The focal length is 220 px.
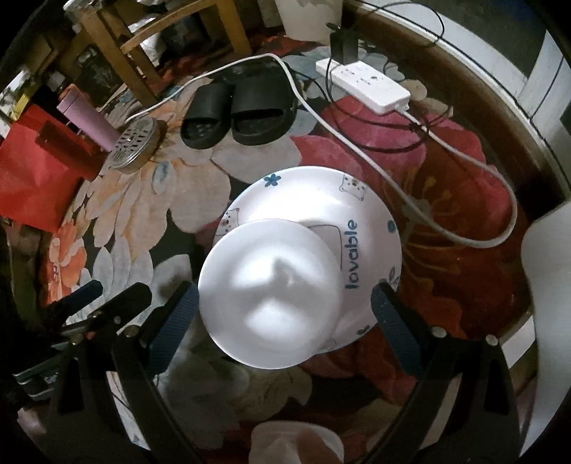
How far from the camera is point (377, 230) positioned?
0.20 m

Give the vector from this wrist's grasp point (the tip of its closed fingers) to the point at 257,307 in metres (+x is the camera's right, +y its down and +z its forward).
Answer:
(-0.021, 0.028, 0.039)

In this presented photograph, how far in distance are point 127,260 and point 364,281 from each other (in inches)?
14.06

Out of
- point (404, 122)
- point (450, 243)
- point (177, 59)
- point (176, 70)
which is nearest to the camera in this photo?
point (450, 243)

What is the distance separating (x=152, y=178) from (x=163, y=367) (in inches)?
14.51

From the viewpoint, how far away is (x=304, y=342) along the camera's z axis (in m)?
0.14

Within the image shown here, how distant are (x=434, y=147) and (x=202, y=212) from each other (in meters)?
0.37

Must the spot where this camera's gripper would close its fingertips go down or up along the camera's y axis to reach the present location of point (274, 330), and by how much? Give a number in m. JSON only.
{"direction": "down", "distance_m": 0.044}

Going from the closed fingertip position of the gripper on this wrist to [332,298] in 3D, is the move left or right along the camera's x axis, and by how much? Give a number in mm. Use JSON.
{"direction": "right", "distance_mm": 36}

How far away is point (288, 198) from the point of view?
23.8cm

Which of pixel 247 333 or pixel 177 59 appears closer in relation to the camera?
pixel 247 333

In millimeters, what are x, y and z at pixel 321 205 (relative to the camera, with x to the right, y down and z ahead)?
(43, -24, 234)

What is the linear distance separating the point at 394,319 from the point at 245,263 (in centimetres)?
12.3

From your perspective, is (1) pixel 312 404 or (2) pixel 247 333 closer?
(2) pixel 247 333

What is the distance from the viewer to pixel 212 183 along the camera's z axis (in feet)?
1.03

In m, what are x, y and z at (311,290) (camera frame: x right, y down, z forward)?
(0.022, 0.048, 0.162)

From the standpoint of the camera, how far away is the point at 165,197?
32.6cm

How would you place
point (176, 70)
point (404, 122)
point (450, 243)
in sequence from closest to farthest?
point (450, 243)
point (404, 122)
point (176, 70)

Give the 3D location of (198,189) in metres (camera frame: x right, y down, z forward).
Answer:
(-0.127, -0.058, 0.315)

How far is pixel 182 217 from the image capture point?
30.4 cm

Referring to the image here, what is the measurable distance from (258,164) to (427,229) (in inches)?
9.79

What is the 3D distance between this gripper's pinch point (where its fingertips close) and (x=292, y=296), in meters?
0.04

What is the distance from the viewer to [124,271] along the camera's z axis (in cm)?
29.7

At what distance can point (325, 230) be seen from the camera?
22.7 cm

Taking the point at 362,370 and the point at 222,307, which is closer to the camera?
the point at 222,307

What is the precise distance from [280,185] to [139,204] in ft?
0.90

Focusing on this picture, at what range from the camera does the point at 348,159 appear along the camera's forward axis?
28.5 cm
